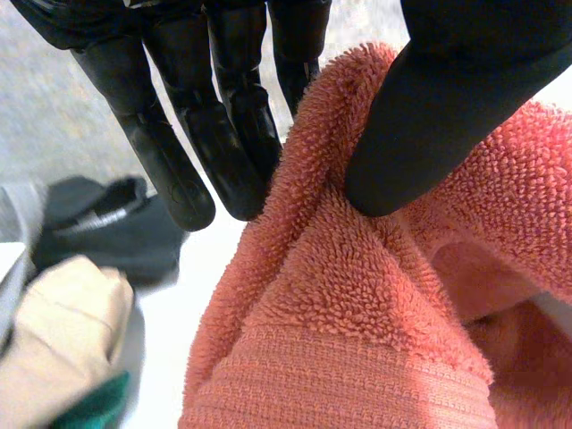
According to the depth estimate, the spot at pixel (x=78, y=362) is 20.1 centimetres from the camera.
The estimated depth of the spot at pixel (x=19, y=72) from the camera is 51.6 centimetres.
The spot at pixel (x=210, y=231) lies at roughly 43.1 centimetres from the camera.
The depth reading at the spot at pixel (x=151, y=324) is 31.5 centimetres.
